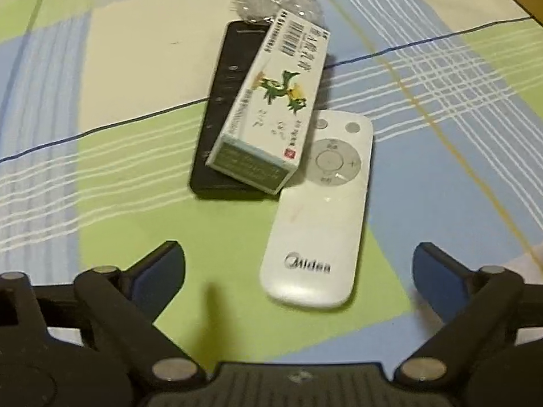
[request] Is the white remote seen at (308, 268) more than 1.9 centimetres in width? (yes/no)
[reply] Yes.
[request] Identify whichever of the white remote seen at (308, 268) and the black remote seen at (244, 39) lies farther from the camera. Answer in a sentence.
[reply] The black remote is further away.
